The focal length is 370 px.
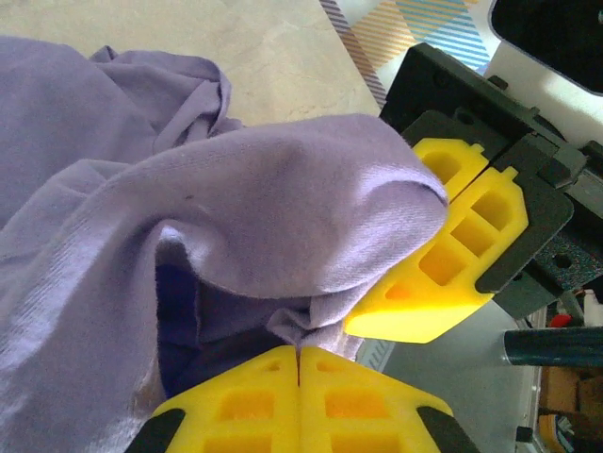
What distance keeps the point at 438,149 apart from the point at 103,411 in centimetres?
11.5

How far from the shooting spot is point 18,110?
228mm

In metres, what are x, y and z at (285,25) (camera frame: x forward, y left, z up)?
(0.514, 0.016, 0.283)

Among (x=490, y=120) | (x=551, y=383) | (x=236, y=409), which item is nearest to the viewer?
(x=236, y=409)

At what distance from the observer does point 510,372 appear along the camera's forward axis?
2.402ft

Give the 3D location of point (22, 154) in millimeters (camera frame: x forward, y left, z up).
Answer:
(228, 170, 46)

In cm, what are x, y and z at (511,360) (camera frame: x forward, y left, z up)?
(73.1, -42.9, -26.3)

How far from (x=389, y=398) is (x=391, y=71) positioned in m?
0.70

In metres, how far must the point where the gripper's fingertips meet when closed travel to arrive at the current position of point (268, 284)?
0.02

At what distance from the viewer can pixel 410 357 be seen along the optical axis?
521mm

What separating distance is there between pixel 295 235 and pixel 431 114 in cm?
6.6

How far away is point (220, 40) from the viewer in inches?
16.74

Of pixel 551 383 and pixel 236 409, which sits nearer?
pixel 236 409

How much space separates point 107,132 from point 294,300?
0.24m

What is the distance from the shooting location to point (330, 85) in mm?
553

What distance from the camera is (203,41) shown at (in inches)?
16.06

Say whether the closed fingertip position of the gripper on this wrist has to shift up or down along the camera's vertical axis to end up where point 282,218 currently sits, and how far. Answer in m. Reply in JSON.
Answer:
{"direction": "up", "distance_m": 0.037}

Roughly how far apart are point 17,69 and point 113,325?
232mm

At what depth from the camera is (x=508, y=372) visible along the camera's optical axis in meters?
0.72

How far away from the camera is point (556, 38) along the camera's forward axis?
105mm

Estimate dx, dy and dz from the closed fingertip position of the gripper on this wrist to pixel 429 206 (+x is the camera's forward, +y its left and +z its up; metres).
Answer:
(0.002, -0.033, 0.041)

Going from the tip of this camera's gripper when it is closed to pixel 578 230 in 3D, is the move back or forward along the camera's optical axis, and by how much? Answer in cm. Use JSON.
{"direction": "forward", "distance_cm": 3.2}

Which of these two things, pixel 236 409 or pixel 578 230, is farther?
pixel 578 230

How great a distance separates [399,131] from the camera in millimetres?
151

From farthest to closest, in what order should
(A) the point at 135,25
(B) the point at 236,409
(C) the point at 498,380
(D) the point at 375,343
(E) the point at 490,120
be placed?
(C) the point at 498,380
(D) the point at 375,343
(A) the point at 135,25
(E) the point at 490,120
(B) the point at 236,409

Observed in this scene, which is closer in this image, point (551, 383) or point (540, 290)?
point (540, 290)

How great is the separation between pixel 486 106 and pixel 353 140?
0.06 m
